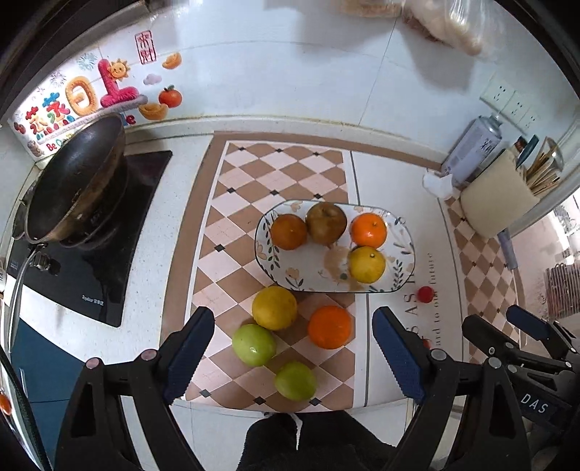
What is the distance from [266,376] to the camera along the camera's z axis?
289 millimetres

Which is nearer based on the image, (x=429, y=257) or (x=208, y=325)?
(x=208, y=325)

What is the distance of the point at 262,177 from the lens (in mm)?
427

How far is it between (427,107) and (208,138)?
529mm

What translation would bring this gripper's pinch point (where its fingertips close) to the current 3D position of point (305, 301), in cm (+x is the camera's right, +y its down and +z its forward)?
(2.1, 5.1, 20.9)

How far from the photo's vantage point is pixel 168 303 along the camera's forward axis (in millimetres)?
316

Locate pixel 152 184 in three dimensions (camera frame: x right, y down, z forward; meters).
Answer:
(-0.303, -0.135, 0.399)

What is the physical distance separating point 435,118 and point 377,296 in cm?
44.9

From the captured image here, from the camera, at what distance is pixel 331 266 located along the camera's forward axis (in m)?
0.358

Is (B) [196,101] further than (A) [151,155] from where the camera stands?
No

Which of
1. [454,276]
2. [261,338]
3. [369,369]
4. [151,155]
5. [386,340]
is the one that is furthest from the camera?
[151,155]

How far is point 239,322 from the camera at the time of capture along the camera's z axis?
1.044 ft

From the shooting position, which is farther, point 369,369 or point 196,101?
point 196,101

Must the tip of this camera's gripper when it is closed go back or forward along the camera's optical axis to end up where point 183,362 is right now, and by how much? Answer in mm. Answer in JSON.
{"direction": "back", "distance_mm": 56}

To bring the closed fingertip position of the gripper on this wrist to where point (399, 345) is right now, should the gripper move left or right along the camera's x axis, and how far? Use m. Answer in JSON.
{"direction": "right", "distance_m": 0.045}

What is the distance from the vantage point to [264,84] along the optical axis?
369 mm

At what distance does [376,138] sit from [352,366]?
1.646 ft

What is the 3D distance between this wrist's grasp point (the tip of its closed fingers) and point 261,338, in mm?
166

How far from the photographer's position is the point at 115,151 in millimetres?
257

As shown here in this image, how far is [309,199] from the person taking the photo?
414 millimetres

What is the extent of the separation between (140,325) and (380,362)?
15.90 inches

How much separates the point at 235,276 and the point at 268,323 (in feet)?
0.348

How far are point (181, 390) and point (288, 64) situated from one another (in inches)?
19.10

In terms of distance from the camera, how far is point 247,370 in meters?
0.290

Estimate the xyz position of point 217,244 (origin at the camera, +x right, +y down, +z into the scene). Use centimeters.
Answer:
(-12.8, -0.4, 36.4)

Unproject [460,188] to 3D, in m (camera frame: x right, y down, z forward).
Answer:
(0.480, -0.167, 0.486)

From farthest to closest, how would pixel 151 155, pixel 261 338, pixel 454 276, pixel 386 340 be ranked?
pixel 151 155
pixel 454 276
pixel 261 338
pixel 386 340
